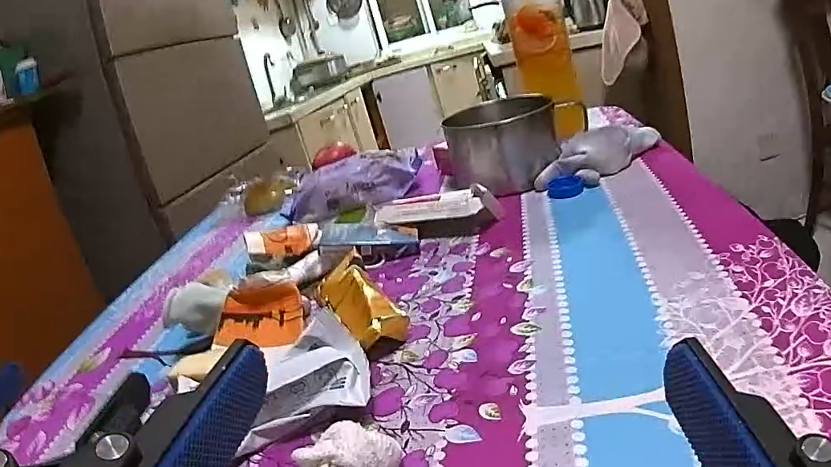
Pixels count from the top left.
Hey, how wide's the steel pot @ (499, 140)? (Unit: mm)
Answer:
about 131 millimetres
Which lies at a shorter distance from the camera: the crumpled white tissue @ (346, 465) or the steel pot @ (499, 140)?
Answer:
the crumpled white tissue
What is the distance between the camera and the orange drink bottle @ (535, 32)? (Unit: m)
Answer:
about 0.67 metres
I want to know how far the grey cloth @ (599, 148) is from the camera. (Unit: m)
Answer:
about 0.54 metres
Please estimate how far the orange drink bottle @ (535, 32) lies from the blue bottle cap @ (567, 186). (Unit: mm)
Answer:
about 264 millimetres
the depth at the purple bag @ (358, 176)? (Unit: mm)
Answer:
about 647 millimetres
